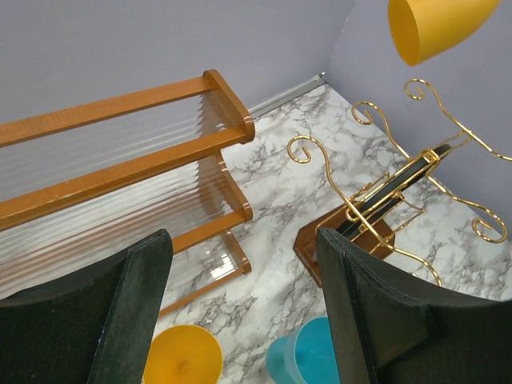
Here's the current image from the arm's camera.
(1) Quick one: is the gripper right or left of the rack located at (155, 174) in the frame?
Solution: Right
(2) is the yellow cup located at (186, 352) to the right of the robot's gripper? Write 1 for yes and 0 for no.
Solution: 0
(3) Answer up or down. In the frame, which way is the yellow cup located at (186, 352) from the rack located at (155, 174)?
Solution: Down
